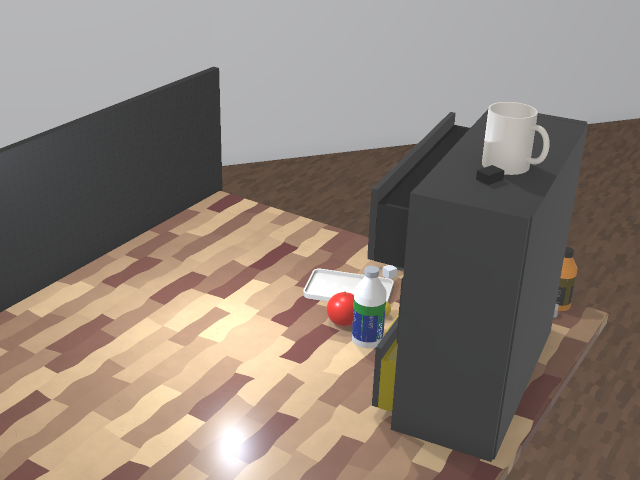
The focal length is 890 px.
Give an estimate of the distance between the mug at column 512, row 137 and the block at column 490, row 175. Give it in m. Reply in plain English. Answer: About 0.08 meters apart.
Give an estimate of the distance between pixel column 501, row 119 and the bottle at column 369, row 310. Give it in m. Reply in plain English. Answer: About 0.55 meters apart.
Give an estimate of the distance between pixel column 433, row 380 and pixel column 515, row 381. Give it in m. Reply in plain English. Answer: About 0.16 meters apart.
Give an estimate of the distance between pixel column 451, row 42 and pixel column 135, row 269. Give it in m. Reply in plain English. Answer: About 3.50 meters apart.
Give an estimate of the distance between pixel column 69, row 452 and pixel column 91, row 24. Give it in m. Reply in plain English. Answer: About 3.30 meters apart.
